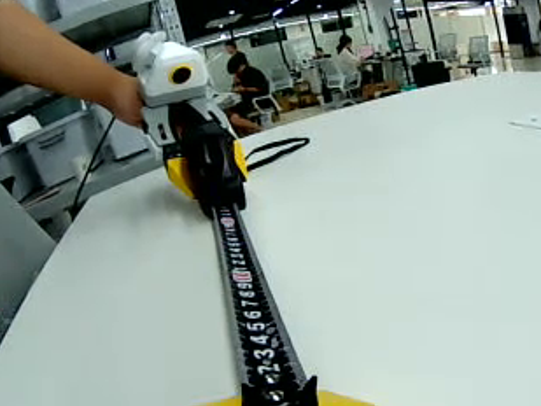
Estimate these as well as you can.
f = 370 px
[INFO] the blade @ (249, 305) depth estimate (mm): 167
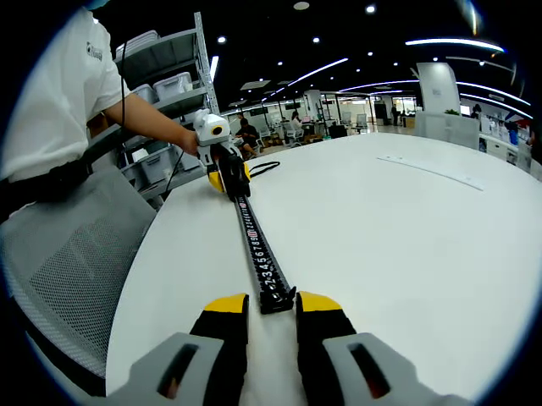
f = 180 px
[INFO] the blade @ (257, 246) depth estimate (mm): 172
